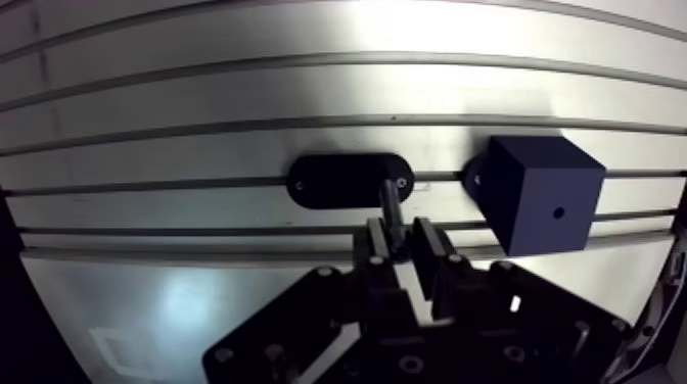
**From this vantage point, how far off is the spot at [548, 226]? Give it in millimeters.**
262 millimeters

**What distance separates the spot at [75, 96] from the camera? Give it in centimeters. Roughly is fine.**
29 centimeters

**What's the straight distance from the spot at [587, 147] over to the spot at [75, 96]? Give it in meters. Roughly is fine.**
0.47 meters

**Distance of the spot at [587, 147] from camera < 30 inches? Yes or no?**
Yes

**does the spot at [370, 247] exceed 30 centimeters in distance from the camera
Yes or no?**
No

